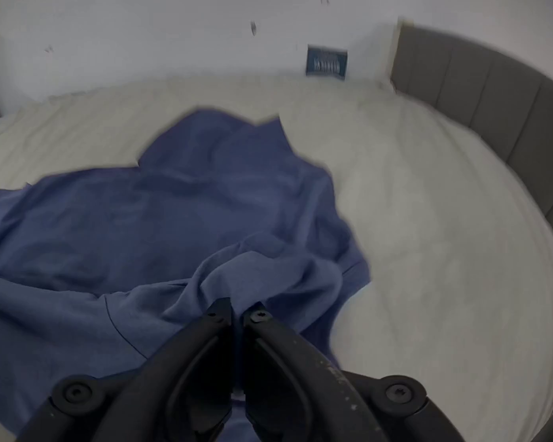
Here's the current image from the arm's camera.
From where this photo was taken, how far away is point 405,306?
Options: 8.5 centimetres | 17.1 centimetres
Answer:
17.1 centimetres
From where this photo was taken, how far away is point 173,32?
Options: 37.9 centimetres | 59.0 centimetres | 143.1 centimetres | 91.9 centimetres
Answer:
59.0 centimetres
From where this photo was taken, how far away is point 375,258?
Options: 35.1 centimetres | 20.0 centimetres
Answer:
20.0 centimetres
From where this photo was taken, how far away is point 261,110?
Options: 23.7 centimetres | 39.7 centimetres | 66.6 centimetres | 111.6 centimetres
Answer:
39.7 centimetres
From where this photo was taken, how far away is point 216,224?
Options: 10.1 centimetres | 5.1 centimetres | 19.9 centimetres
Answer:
19.9 centimetres
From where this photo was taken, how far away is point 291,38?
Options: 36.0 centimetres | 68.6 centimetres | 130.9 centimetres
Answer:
68.6 centimetres
